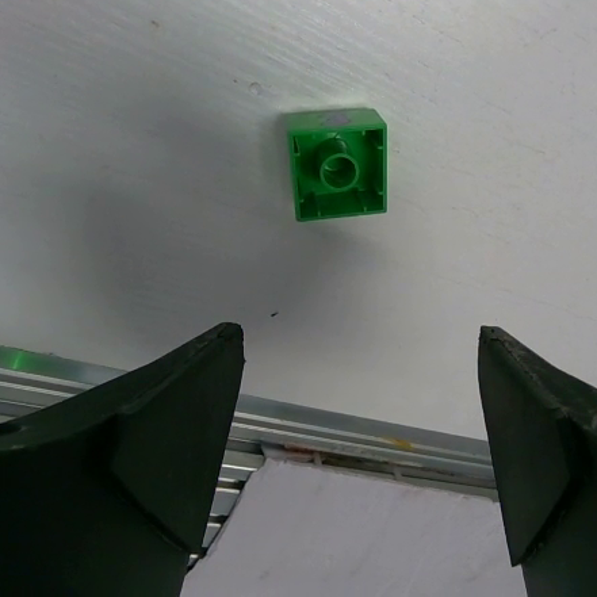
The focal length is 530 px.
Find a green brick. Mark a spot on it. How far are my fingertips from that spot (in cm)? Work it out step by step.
Where the fingertips would meet: at (357, 337), depth: about 14.9 cm
Green brick: at (337, 146), depth: about 17.3 cm
Forward = object depth - fingertip depth = 17.3 - 14.9 = 2.4 cm
Right of the fingertips: about -0.7 cm
Down from the fingertips: about -5.9 cm
Straight-line distance = sqrt(forward^2 + right^2 + down^2) = sqrt(2.4^2 + (-0.7)^2 + (-5.9)^2) = 6.4 cm
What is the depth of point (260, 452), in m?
0.28
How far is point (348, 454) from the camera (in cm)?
30.0
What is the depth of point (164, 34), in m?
0.16
